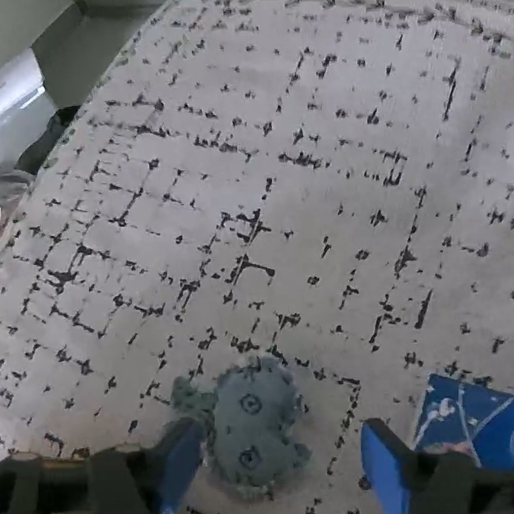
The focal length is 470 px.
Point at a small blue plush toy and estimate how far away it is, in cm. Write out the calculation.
Position in the image: (250, 412)
Edge pixels: (221, 374), (285, 477)
Apparent size = sqrt((285 - 221)^2 + (477 - 374)^2) = 121 px
Physical size ≈ 5.7 cm
Depth = focal length * physical size / apparent size = 470 * 5.7 / 121 = 22.1 cm
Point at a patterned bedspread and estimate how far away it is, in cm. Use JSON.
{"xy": [377, 180], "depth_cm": 24.8}
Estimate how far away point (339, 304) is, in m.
0.236
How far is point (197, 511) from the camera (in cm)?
21.6
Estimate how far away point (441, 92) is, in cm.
25.6
